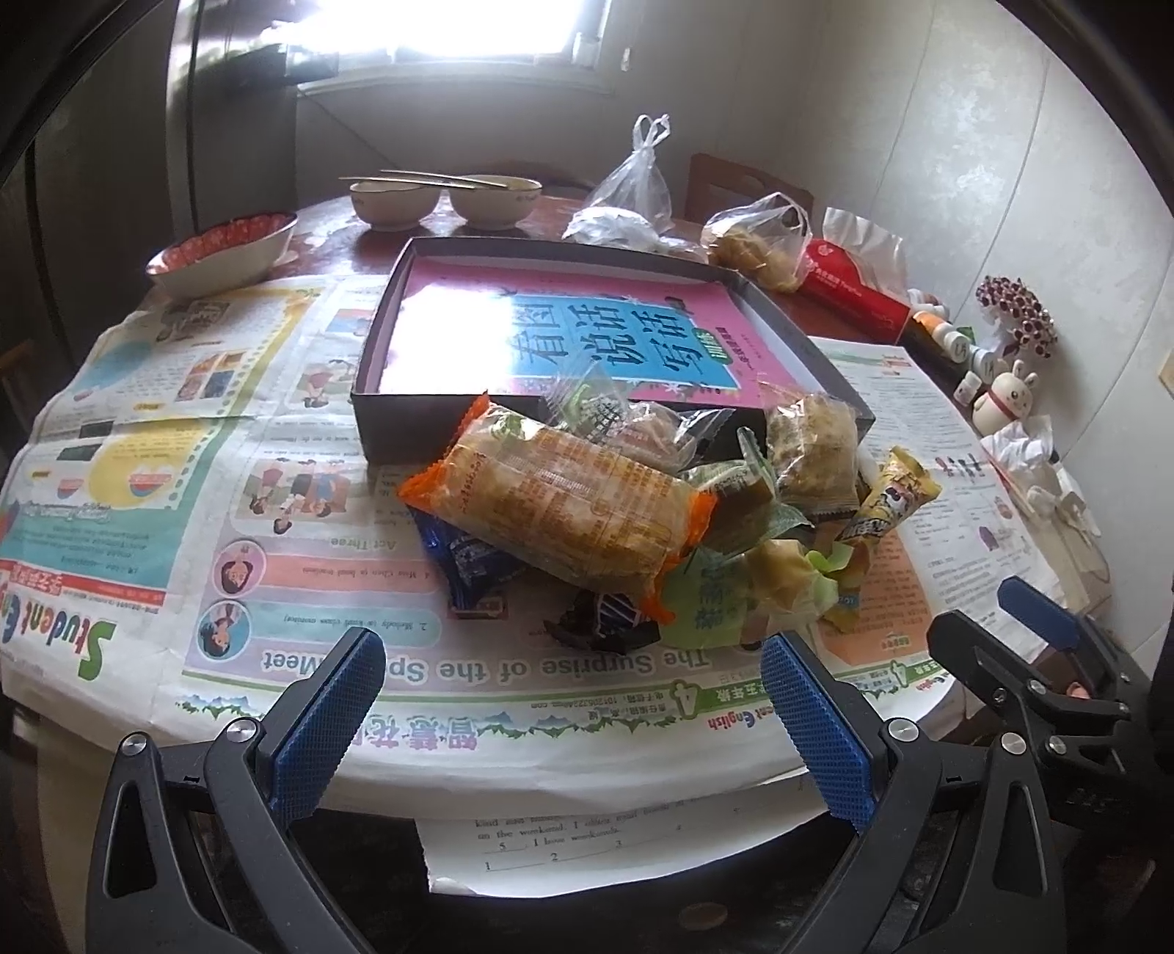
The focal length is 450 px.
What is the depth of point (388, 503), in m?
0.186
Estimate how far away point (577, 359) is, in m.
0.267
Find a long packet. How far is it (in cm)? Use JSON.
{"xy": [572, 508], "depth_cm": 14.2}
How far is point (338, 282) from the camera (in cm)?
32.1
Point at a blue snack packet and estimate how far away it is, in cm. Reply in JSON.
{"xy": [475, 568], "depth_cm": 15.5}
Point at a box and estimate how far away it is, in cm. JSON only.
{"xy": [475, 316], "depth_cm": 28.6}
